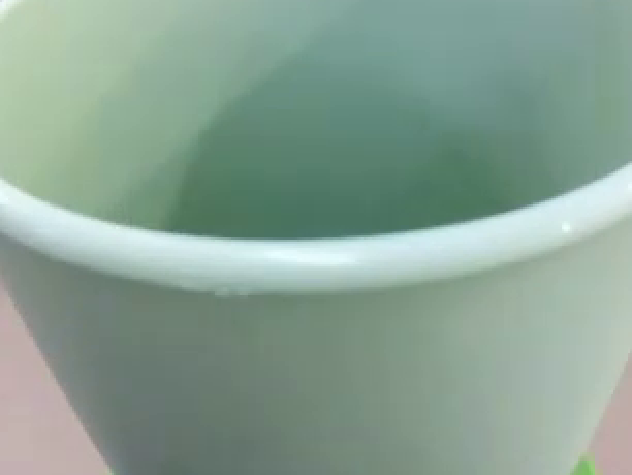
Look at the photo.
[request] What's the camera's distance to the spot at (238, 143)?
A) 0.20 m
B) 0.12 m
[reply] B) 0.12 m
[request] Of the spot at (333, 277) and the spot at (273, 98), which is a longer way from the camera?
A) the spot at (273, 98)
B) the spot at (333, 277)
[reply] A) the spot at (273, 98)
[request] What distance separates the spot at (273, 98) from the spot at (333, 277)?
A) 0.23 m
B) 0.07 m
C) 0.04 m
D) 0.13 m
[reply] B) 0.07 m
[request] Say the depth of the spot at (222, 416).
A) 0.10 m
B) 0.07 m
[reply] B) 0.07 m
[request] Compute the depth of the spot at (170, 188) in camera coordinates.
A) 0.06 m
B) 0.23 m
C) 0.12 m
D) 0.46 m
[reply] C) 0.12 m
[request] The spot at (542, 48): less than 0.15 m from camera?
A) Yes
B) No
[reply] A) Yes
